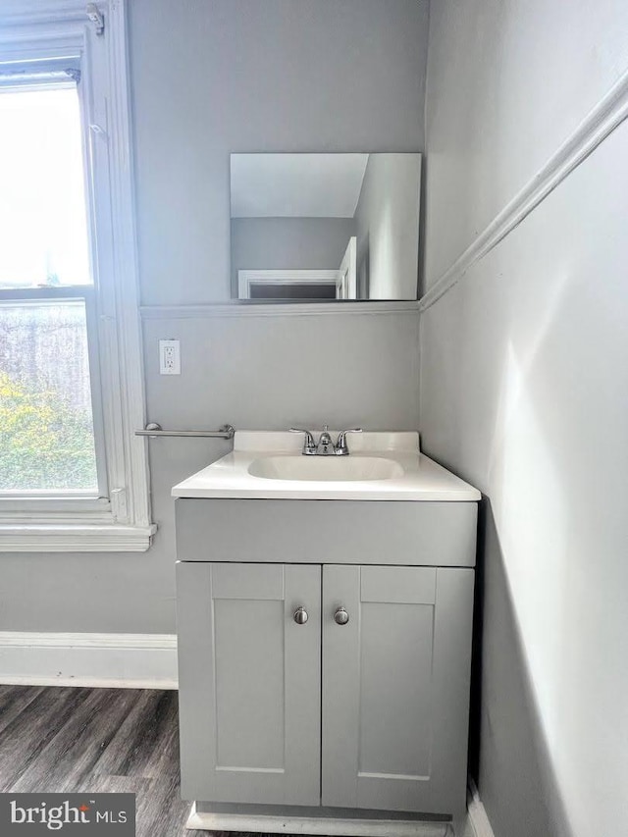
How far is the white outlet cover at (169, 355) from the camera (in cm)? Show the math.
Edge pixels: (169, 339), (170, 375)
True size ≈ 12.9 cm
Size in pixels = √((170 - 169)² + (375 - 339)²) = 36 px
Focal length ≈ 390 px
Distance from the camera = focal length · true size / size in pixels = 390 · 12.9 / 36 = 139.8 cm
